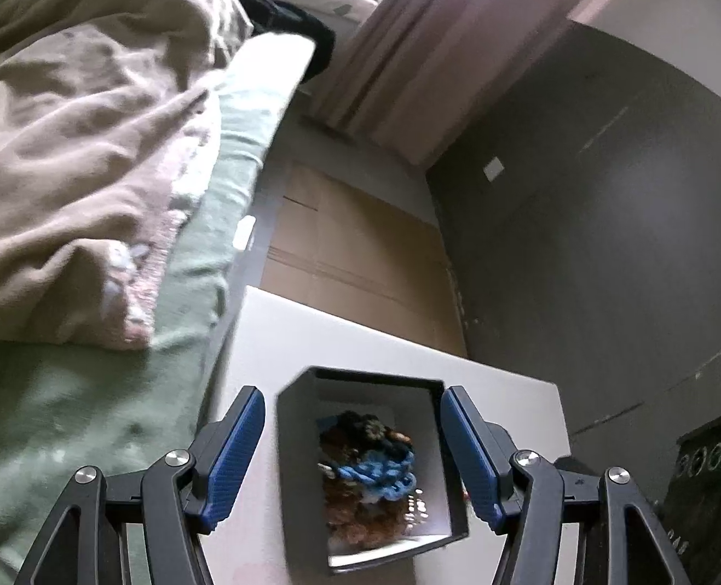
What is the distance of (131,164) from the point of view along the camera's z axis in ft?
0.72

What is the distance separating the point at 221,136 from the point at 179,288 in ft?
0.73

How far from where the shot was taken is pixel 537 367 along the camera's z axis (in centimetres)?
81.6

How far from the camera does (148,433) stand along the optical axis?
162mm

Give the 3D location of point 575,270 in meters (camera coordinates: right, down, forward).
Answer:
(0.594, -0.066, 0.797)

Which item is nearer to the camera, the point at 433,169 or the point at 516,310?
the point at 516,310

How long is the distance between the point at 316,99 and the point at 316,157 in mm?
303

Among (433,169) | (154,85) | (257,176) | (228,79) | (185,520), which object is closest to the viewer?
(185,520)

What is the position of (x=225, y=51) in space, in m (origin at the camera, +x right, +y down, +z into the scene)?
(-0.194, -0.357, 0.371)

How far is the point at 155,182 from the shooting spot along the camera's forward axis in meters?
0.23

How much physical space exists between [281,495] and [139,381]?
11.5cm

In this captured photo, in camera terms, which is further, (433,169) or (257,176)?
(433,169)

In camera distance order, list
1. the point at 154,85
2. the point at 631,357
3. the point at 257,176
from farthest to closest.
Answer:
the point at 631,357, the point at 257,176, the point at 154,85

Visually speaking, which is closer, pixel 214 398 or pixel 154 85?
pixel 214 398

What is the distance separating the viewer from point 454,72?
1184mm

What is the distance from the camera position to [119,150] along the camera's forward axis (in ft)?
0.67

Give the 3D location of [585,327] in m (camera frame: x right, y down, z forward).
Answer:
(0.577, 0.084, 0.722)

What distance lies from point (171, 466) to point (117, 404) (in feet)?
0.45

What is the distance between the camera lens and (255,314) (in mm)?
245

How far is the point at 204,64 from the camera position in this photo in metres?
0.33

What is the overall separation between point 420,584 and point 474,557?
6.6 cm

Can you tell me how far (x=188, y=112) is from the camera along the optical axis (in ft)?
0.96

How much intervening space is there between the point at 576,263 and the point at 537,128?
0.60 metres
